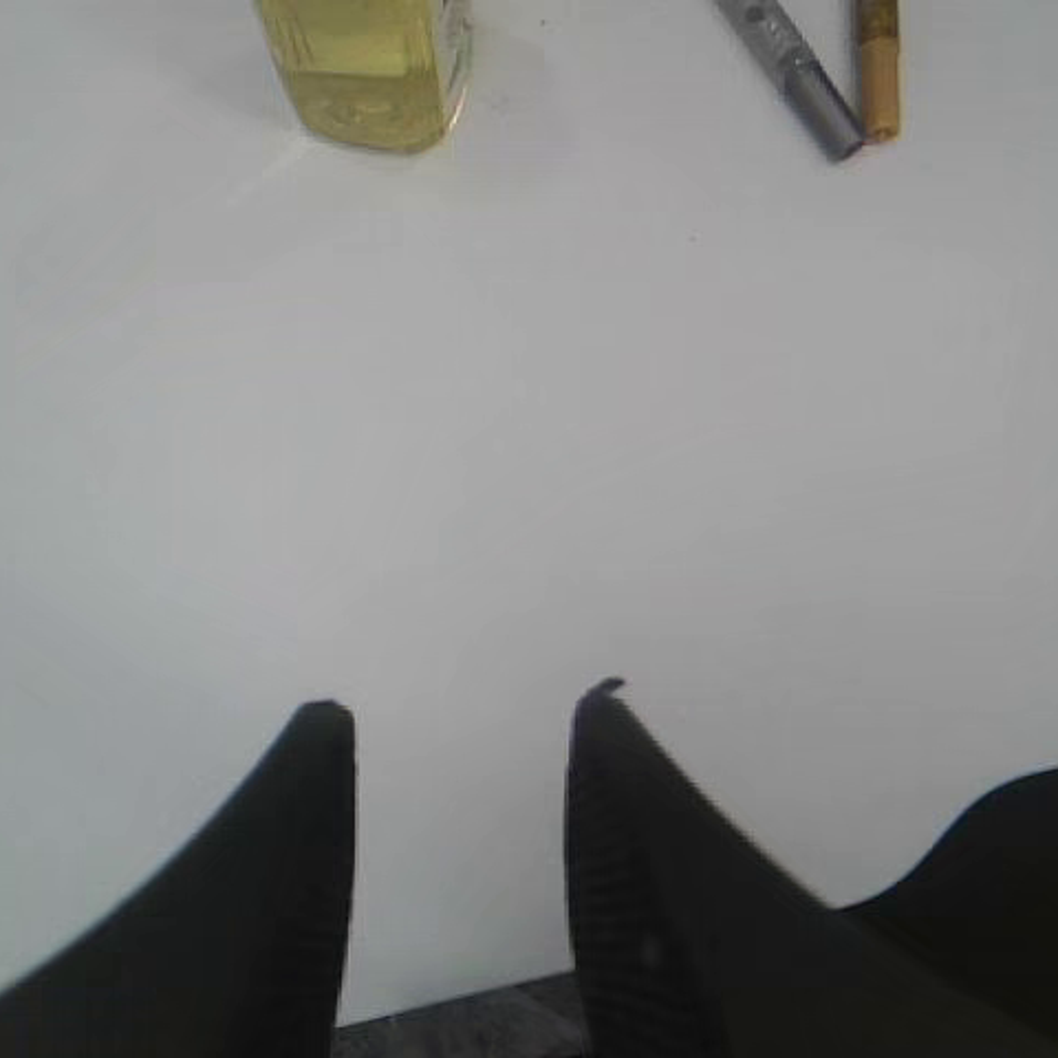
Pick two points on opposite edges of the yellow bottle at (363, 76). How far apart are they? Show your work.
Actual span ~ 6.3 cm
Endpoints: (283, 76), (466, 76)
Span in pixels = 466 - 283 = 183 px
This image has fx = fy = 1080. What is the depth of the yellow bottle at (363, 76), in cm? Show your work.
Distance = focal length * actual span / span in pixels = 1080 * 6.3 / 183 = 37.2 cm
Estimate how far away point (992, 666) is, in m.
0.35
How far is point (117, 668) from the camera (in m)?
0.36
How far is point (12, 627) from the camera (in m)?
0.37
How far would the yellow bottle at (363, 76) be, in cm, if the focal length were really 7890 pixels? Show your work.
Distance = focal length * actual span / span in pixels = 7890 * 6.3 / 183 = 271.6 cm
